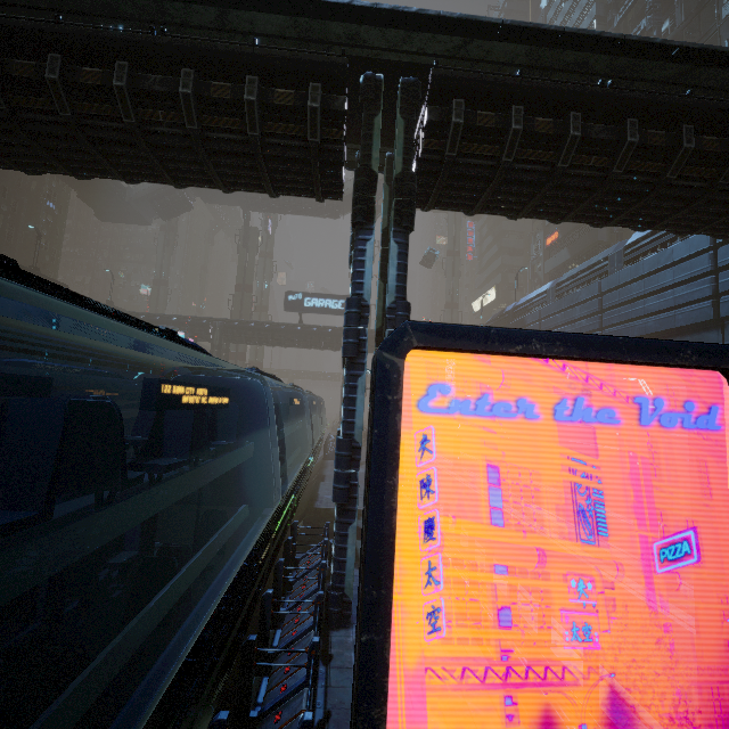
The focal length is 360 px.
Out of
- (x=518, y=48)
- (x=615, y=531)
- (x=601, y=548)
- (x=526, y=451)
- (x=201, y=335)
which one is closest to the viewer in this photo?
(x=518, y=48)

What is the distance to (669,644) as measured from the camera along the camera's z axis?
7.35 meters

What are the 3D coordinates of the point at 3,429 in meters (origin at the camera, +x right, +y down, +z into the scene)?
(-2.28, 0.41, 2.31)

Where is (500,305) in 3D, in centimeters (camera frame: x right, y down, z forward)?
(2358, -1016, 6316)

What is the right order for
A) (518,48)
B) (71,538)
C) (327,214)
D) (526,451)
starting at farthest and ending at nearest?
(327,214), (526,451), (518,48), (71,538)

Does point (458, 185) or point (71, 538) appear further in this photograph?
point (458, 185)

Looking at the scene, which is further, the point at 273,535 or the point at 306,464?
the point at 306,464

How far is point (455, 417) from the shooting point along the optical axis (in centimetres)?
4278

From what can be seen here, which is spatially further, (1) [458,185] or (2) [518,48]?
(1) [458,185]

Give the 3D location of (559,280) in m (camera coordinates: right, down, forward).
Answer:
(13.14, -5.63, 24.52)

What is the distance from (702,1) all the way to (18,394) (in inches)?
1890

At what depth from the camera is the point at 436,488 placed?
2067cm

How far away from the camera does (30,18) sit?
24.6ft

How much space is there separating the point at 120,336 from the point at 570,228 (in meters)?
45.1

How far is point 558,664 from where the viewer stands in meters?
6.54

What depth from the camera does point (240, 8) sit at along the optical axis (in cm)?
725

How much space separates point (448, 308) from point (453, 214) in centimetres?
1635

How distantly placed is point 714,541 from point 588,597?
28.4ft

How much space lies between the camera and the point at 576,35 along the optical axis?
740 centimetres

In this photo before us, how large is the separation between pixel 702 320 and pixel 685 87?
9089 millimetres

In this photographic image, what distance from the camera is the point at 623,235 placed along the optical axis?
34.6m

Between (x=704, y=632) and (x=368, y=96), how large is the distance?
1012 centimetres

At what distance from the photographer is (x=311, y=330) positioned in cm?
3725
